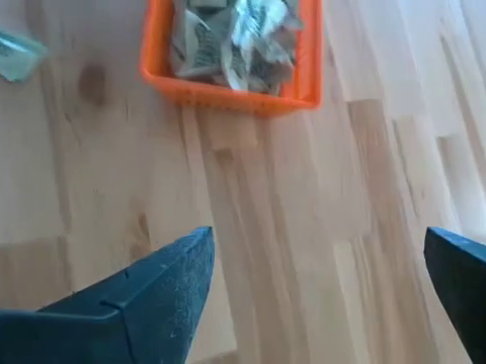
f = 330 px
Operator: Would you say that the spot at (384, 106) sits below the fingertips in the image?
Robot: no
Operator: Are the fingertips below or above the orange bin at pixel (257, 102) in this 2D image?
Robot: below
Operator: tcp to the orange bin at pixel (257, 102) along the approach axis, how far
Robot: 12.4 centimetres
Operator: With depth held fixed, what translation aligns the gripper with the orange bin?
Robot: left by 3.3 centimetres, then up by 2.9 centimetres
